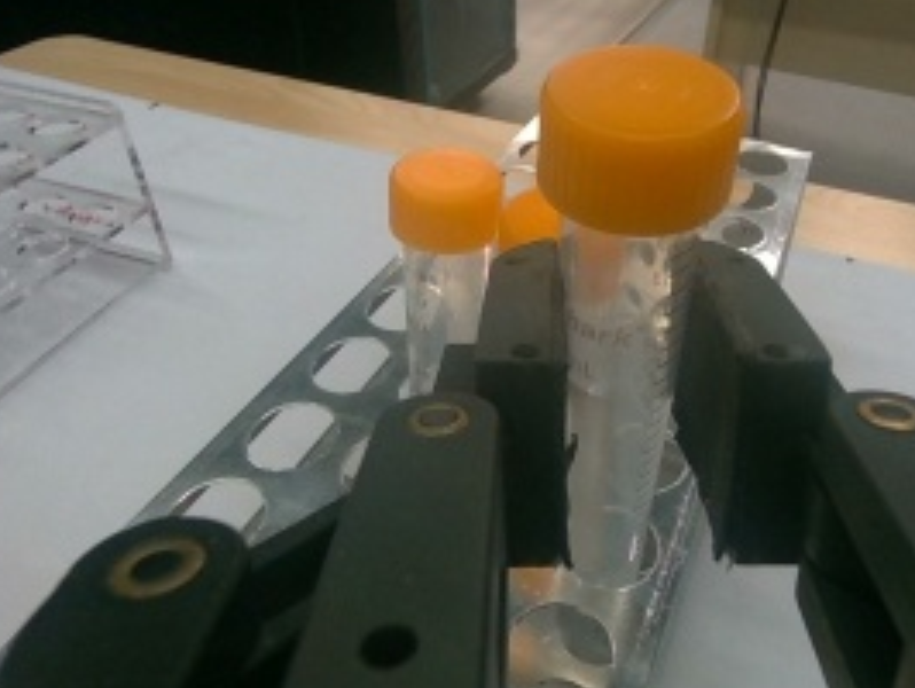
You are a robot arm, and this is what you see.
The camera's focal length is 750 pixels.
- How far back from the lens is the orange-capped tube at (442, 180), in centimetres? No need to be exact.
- Around 13 centimetres.
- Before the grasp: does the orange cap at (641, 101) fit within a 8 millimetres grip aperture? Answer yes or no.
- No.
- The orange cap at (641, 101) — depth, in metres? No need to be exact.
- Around 0.07 metres.
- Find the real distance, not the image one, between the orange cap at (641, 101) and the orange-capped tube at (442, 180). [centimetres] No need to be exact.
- Around 7 centimetres.
